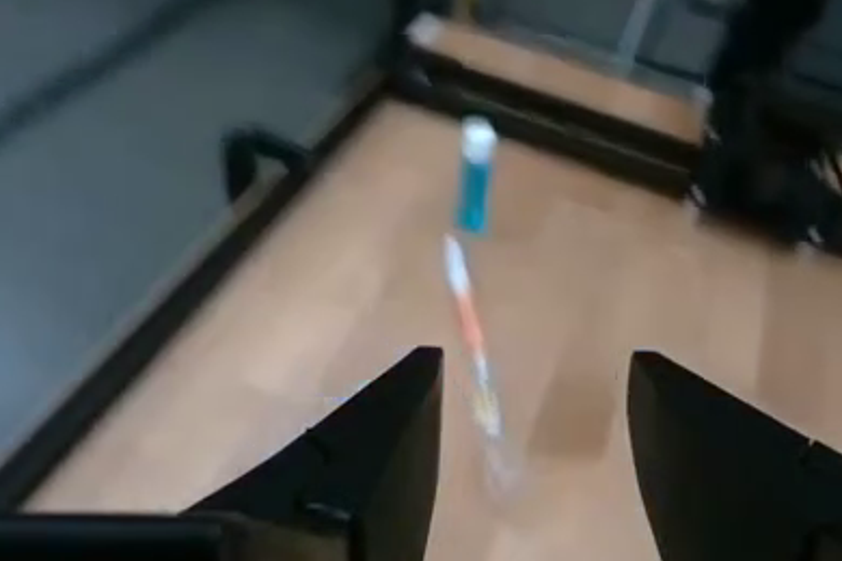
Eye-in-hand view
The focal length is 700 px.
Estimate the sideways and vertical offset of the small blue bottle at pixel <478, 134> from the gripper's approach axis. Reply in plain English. The in-plane displacement from the gripper axis to the small blue bottle at pixel <478, 134> amounts to 0.5 cm left and 3.8 cm down.
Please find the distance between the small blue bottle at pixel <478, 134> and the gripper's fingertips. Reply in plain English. Around 43.2 cm to the small blue bottle at pixel <478, 134>.
